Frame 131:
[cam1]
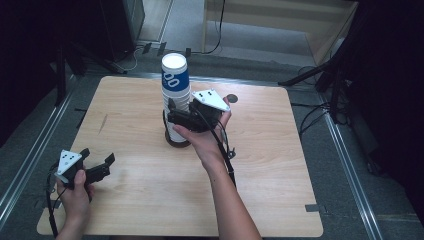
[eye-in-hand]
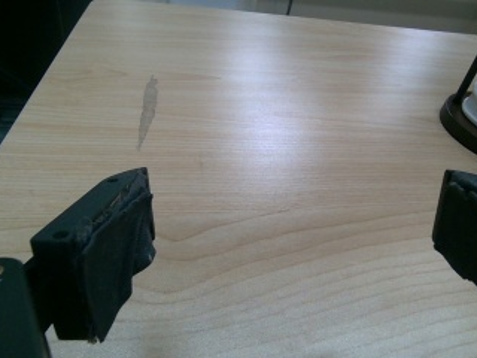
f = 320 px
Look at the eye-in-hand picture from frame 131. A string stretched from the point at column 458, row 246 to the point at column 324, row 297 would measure 0.063 m.
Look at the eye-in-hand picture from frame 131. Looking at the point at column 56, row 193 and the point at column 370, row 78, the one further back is the point at column 370, row 78.
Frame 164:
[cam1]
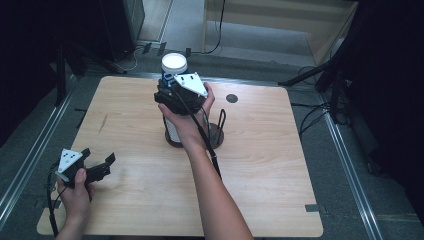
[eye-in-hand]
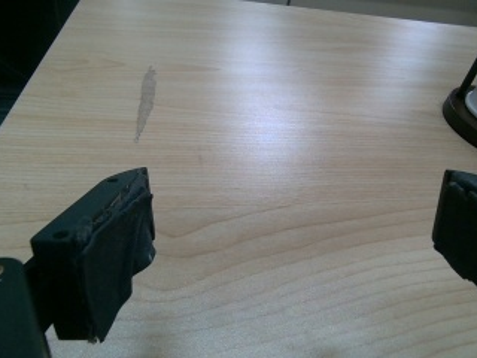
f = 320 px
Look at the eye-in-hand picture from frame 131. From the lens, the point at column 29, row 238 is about 0.142 m away.
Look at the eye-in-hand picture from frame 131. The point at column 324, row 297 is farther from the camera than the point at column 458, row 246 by 0.049 m.
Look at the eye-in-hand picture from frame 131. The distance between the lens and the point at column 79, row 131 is 0.199 m.
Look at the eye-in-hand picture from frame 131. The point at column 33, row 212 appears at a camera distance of 0.153 m.
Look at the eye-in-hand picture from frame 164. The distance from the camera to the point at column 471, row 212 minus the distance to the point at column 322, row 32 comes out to -0.286 m.
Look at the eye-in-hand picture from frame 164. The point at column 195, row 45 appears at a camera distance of 0.294 m.
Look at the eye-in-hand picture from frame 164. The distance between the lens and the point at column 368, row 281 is 0.137 m.
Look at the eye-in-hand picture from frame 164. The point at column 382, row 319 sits 0.125 m from the camera.
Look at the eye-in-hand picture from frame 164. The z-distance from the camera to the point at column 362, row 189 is 0.179 m.
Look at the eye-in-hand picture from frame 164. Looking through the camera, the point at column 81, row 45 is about 0.267 m away.
